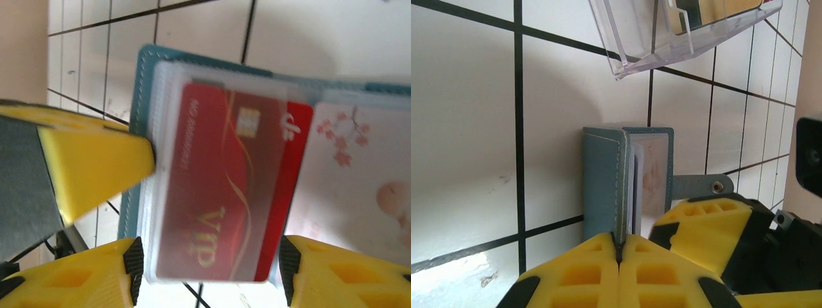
What's the as-the-crow-flies distance from the point at (30,15) to the red credit card at (225,186)?
=> 618 mm.
The point at (70,135) and the red credit card at (225,186): which of them is farther from the lens?
=> The red credit card at (225,186).
Estimate the camera's range to the point at (223,189).
=> 107 mm.
Let me know the depth of the point at (30,15).
=> 509 mm.
How far away from the viewer does the point at (213,195) sit?
=> 107 mm.
Need depth of the point at (307,230) from the camera.
=> 119 mm.
Camera distance of the point at (106,57)?
=> 283 mm.
